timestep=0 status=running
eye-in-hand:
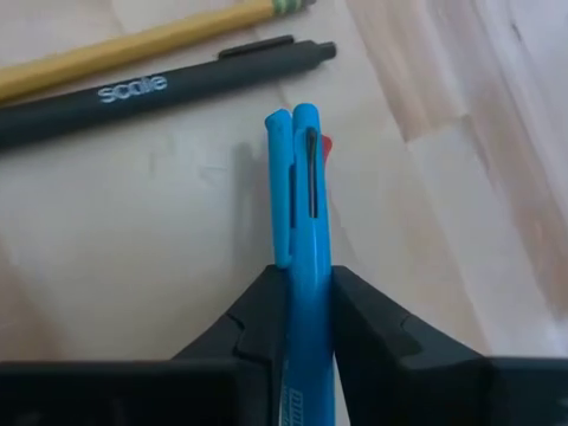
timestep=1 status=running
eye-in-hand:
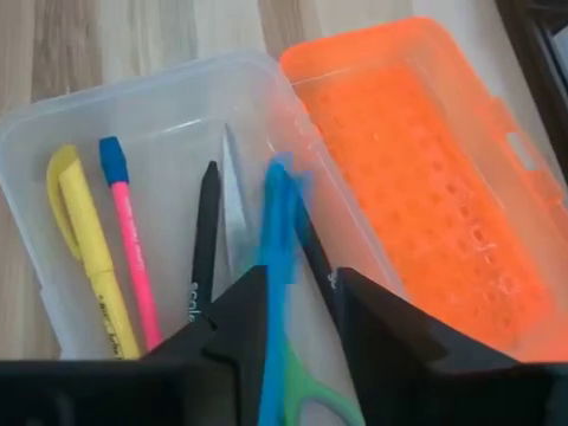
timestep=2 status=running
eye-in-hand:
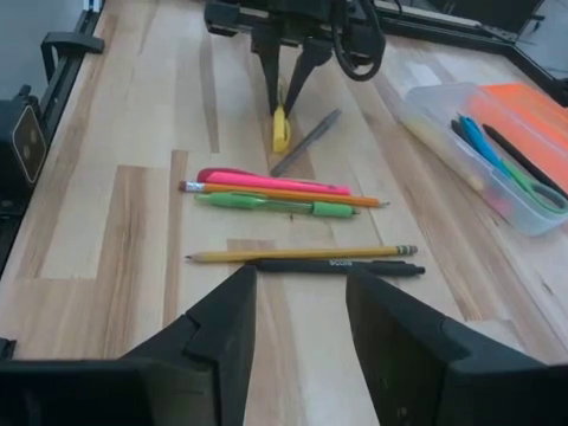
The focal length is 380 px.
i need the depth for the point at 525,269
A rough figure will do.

approx. 0.35 m

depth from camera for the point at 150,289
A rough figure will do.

approx. 0.25 m

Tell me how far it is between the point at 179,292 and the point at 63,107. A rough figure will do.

approx. 0.22 m

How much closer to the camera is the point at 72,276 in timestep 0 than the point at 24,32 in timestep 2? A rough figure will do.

1.88 m

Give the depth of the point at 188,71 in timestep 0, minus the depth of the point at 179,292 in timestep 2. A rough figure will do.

-0.14 m

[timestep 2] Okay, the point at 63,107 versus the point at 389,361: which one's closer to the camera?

the point at 389,361

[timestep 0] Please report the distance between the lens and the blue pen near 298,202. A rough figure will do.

approx. 0.10 m

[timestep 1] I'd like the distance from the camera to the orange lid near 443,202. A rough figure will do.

approx. 0.25 m

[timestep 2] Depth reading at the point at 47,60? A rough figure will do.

approx. 0.42 m

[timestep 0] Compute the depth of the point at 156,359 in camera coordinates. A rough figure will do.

approx. 0.10 m

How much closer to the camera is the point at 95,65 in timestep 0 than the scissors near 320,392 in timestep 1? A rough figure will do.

0.07 m

